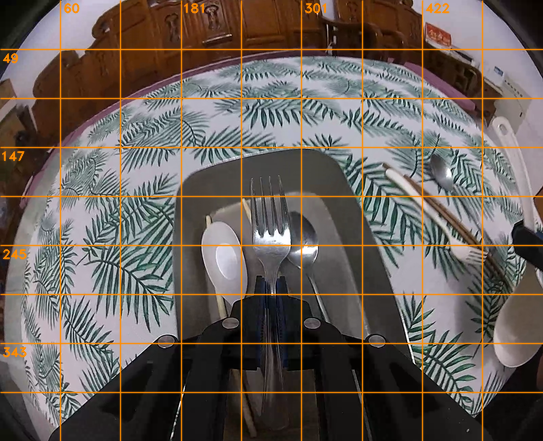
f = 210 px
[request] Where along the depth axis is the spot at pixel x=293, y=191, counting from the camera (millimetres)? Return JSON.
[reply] {"answer_mm": 195}
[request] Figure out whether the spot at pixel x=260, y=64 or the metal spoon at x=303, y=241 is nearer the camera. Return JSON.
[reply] {"answer": "metal spoon at x=303, y=241"}
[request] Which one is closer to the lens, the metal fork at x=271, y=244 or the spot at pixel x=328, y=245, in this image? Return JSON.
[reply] {"answer": "metal fork at x=271, y=244"}
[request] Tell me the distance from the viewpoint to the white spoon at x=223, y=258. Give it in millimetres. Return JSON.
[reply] {"answer_mm": 153}
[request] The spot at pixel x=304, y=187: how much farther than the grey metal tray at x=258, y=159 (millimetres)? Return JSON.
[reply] {"answer_mm": 33}
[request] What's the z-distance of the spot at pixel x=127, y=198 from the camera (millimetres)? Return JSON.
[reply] {"answer_mm": 223}
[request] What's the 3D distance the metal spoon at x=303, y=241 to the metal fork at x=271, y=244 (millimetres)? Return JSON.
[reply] {"answer_mm": 29}
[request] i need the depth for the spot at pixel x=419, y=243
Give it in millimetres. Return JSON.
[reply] {"answer_mm": 162}
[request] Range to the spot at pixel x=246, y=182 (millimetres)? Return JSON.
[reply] {"answer_mm": 176}
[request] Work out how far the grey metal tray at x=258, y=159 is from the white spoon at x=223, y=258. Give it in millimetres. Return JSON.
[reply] {"answer_mm": 81}
